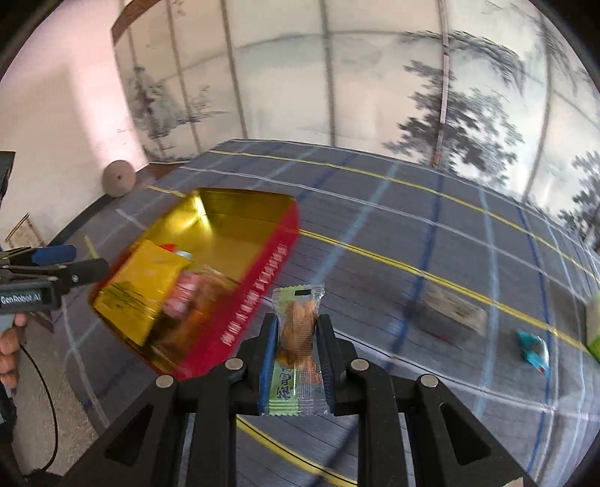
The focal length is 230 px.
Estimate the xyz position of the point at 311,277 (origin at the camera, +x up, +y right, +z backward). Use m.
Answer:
(-0.020, 0.016, -0.242)

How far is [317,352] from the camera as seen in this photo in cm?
10.2

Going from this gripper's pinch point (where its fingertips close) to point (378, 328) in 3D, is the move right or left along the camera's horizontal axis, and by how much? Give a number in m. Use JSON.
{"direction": "right", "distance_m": 0.074}

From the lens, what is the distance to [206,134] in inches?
49.91

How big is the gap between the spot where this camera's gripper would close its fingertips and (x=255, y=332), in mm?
89

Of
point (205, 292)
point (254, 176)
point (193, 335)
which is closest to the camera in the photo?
point (193, 335)

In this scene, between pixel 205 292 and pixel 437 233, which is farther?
pixel 437 233

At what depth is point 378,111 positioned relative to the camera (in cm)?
76.6

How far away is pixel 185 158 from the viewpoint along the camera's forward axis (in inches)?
60.10

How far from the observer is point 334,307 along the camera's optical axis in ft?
0.70

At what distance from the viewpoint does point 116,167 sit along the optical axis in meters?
1.96

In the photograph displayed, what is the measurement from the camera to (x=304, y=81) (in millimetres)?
813

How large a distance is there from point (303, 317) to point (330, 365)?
39 mm

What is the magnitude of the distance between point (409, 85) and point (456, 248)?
768mm

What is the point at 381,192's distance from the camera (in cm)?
35.8

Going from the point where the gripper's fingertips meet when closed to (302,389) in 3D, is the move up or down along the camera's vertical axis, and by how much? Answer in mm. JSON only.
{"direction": "down", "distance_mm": 21}

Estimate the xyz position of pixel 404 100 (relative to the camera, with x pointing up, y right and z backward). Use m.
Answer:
(0.619, 0.422, -0.665)

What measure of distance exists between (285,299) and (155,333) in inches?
5.03

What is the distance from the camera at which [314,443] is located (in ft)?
0.42

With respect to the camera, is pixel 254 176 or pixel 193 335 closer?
pixel 193 335

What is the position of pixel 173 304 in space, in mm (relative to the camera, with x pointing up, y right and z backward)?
(-39, -104, -174)

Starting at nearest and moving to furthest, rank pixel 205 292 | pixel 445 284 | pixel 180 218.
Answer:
pixel 205 292 → pixel 445 284 → pixel 180 218

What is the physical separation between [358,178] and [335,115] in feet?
2.29

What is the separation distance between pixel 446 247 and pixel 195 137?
1.62 meters

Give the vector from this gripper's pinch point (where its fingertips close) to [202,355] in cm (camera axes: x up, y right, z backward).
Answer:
(-3.4, -6.9, -1.9)

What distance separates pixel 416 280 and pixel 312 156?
1.260ft

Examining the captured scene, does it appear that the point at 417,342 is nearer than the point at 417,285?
Yes
